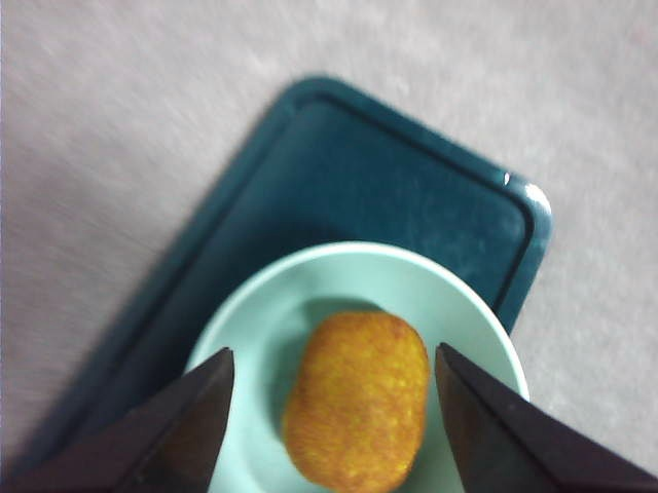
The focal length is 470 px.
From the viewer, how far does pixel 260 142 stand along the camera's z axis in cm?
24.7

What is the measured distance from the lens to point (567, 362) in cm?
23.6

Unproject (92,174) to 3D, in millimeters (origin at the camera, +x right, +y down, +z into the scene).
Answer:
(-123, -37, 236)

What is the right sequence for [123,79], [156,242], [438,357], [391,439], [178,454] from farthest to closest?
[123,79]
[156,242]
[391,439]
[438,357]
[178,454]

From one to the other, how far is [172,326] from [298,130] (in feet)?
0.393

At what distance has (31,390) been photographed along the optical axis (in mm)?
205

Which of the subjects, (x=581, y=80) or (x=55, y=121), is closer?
(x=55, y=121)

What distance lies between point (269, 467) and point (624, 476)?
16.6cm

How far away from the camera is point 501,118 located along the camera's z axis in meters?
0.272

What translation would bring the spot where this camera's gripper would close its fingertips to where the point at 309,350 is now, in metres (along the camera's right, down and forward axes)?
(-0.012, 0.012, 0.064)

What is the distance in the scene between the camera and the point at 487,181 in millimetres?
254

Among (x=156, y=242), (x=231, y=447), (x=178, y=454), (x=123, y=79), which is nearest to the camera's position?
(x=178, y=454)

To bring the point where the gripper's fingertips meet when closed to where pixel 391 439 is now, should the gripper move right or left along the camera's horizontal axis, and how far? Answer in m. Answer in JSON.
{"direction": "right", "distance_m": 0.019}

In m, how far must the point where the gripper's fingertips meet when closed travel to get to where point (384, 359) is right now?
0.058

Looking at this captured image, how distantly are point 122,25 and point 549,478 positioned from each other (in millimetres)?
292

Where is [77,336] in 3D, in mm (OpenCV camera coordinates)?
(-118, 41, 214)

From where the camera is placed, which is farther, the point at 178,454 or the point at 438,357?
the point at 438,357

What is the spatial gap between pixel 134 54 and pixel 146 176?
0.240 feet

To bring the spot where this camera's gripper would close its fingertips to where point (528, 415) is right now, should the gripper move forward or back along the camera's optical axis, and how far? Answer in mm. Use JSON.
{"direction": "back", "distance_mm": 38}

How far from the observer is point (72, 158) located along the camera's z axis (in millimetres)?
237

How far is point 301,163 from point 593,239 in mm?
165

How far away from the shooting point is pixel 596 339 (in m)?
0.242

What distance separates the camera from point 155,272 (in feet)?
0.733

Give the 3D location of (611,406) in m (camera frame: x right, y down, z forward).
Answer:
(0.136, 0.079, 0.233)

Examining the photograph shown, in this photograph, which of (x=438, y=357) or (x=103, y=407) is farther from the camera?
(x=103, y=407)

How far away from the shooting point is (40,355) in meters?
0.210
